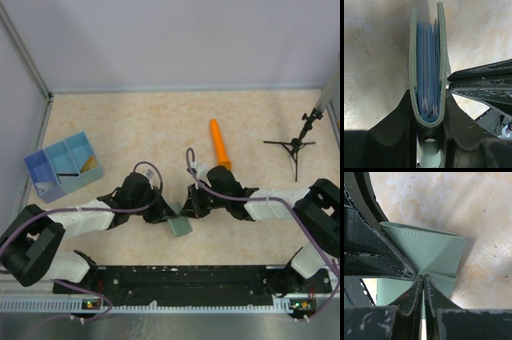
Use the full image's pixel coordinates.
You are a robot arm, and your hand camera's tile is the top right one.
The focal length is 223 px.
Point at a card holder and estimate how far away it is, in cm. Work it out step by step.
Position in the image: (441, 45)
Endpoints: (409, 87), (446, 87)
Size in pixels = 446 − 409 = 37 px
True size ≈ 1.7 cm
Distance = focal length × true size ÷ size in pixels = 223 × 1.7 ÷ 37 = 10.2 cm
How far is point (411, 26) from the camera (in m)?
0.124
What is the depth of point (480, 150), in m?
0.041
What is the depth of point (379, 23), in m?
0.132
